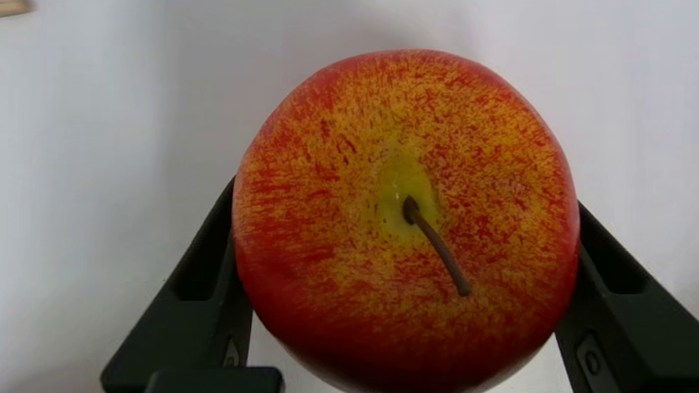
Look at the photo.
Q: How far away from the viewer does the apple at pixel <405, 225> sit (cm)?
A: 7.0 centimeters
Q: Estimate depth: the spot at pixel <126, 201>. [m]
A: 0.140 meters
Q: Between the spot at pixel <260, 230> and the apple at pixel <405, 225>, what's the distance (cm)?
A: 2.6 centimeters
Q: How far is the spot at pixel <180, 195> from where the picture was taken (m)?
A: 0.141 meters
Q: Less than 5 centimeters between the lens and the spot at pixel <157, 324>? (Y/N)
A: N
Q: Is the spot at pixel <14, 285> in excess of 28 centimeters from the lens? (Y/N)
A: N
